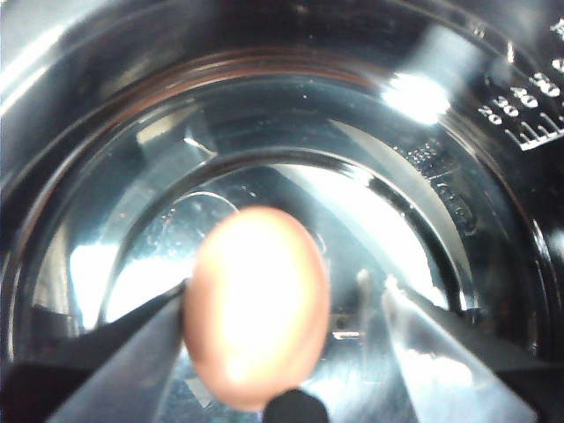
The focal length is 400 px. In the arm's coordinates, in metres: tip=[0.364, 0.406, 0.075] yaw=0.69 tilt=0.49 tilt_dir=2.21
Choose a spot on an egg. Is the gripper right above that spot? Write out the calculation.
Egg: pixel (257, 294)
Where the gripper would land: (288, 286)
Gap right in the image ~ -0.009 m
Gap up in the image ~ 0.000 m
Image right, in the arm's axes = (cos(yaw), sin(yaw)) = (cos(0.69), sin(0.69)) = (0.771, 0.637)
Image up, in the arm's axes = (-sin(yaw), cos(yaw)) = (-0.637, 0.771)
Move = gap right * image right + gap up * image up = -0.009 * (0.771, 0.637) + 0.000 * (-0.637, 0.771) = (-0.007, -0.006) m
Goal = tip + move = (0.364, 0.406) + (-0.007, -0.006) = (0.357, 0.400) m
Length of the move = sqrt((-0.007)**2 + (-0.006)**2) = 0.009 m
Lined up (within 0.02 m)? 0.009 < 0.02, so yes
